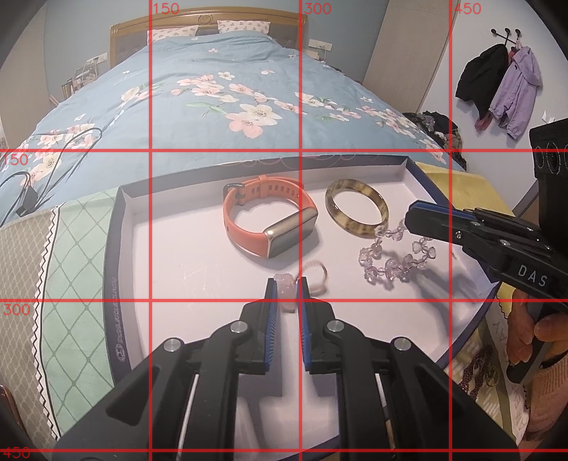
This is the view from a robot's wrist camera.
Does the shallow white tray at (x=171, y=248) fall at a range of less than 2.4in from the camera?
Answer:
No
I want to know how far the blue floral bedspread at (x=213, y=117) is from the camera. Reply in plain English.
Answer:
The z-distance from the camera to the blue floral bedspread at (x=213, y=117) is 13.7in.
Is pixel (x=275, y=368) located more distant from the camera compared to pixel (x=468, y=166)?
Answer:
No
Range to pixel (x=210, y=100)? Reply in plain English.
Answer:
By my estimate, pixel (x=210, y=100) is 15.4in from the camera.
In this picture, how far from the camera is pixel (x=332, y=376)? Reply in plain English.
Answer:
The camera sees pixel (x=332, y=376) at a depth of 4.1in.
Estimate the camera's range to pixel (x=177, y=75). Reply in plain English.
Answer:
Looking through the camera, pixel (x=177, y=75) is about 19.6in away.
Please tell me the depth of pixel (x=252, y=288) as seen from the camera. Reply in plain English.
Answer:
Pixel (x=252, y=288) appears at a camera distance of 5.2in.
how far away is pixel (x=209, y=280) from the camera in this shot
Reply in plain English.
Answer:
Pixel (x=209, y=280) sits 5.1in from the camera.
